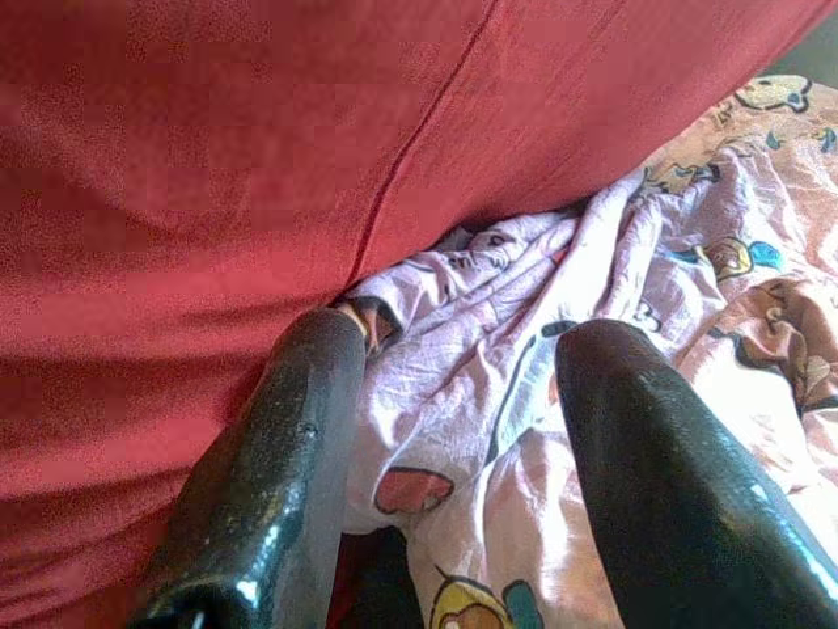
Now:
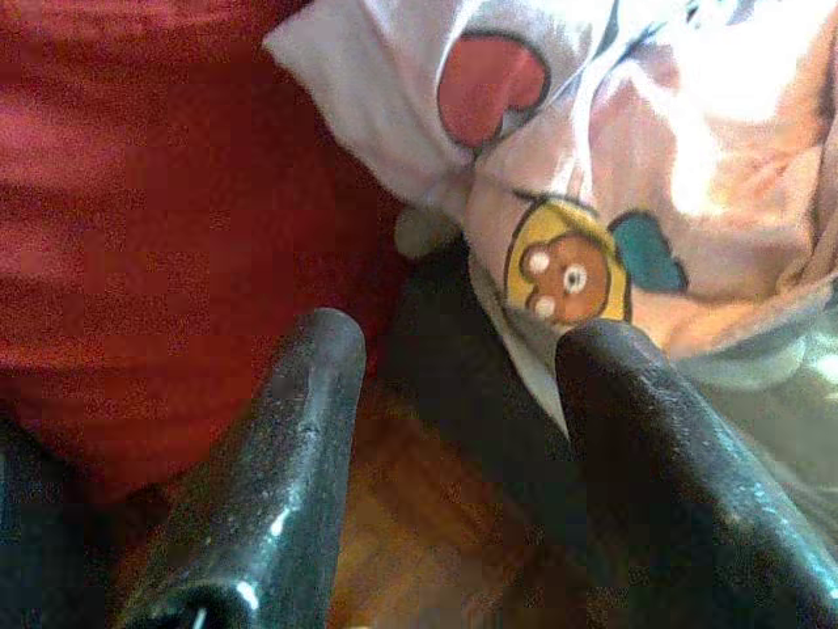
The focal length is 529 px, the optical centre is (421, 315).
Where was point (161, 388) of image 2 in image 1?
out of view
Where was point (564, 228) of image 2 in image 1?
[469, 601]
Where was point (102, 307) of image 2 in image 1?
out of view
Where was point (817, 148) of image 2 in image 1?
hidden
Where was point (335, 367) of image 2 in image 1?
on the gripper
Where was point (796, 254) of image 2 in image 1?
out of view
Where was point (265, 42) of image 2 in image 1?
hidden
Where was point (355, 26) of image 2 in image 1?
hidden
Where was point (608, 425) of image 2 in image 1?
on the gripper
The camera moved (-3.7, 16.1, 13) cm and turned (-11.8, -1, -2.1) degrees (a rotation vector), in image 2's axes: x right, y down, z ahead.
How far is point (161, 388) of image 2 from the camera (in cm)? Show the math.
In image 1: out of view, so can't triangulate
Estimated depth ≈ 41.2 cm
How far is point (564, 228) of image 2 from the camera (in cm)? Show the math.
In image 1: (469, 601)
Lens distortion: small
Corrected for the turn = (469, 601) rotated by (11.8, 1, 2.1) degrees = (466, 475)
Parallax in y = 475 - 228 = 247 px
Pixels from centre = 475 - 315 = 160 px
Depth = (focal length × move down - pixels from centre × move ahead) / parallax = (529 × 16.1 - 160 × 13) / 247 = (8516.9 - 2080) / 247 = 6436.9 / 247 = 26.1 cm
